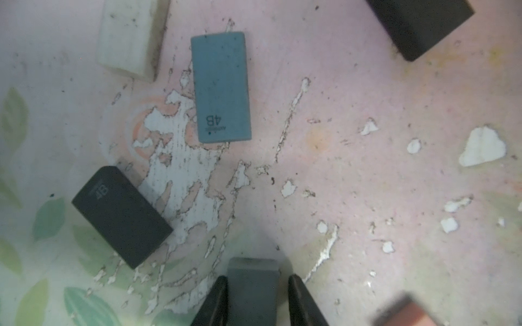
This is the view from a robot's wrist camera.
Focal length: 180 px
How far back from the lens is the black eraser located at (109, 201)? Looks like 8.7 centimetres.
What's your best estimate of how long the black eraser located at (109, 201) is? Best guess, 4.4 centimetres.
